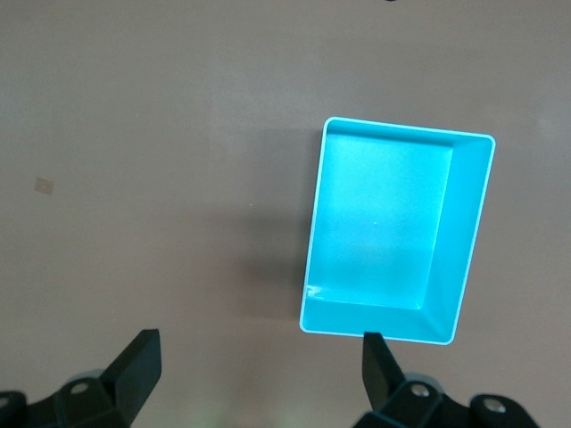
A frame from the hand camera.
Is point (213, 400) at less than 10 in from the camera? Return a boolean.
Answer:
False
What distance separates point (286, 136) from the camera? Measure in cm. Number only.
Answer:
57.0
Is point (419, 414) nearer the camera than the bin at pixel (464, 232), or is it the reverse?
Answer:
point (419, 414)
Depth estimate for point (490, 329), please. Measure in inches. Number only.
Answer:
25.0
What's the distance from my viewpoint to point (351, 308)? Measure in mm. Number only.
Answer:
604
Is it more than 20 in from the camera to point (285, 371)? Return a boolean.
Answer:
True
